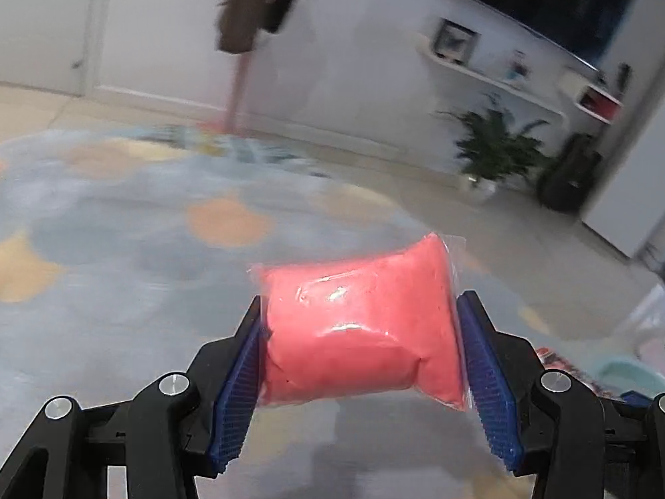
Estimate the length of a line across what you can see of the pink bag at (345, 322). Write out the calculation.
True size ≈ 5.2 cm
Opposite edges: (263, 323), (457, 321)
Apparent size = √((457 - 263)² + (323 - 321)²) = 194 px
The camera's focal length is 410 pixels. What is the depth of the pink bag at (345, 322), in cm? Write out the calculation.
Distance from the camera = focal length · true size / apparent size = 410 · 5.2 / 194 = 11.0 cm
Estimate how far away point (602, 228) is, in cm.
229.2
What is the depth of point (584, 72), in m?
1.957
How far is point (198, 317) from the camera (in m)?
0.206
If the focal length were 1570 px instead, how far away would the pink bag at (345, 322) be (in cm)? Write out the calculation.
Distance from the camera = focal length · true size / apparent size = 1570 · 5.2 / 194 = 42.1 cm
